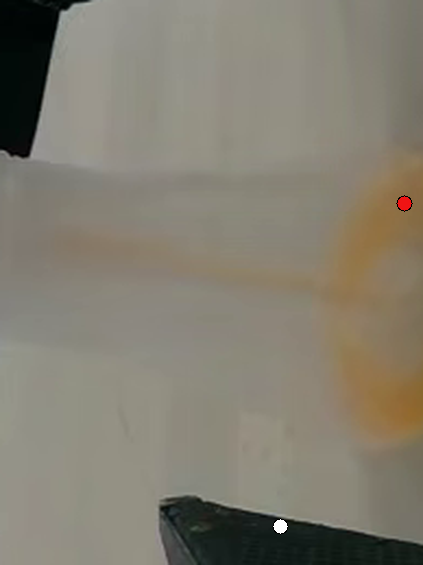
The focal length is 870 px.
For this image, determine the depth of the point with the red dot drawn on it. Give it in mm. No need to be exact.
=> 268
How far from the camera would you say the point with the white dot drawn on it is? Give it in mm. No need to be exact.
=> 95
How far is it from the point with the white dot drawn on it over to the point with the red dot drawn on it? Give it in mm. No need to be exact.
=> 188
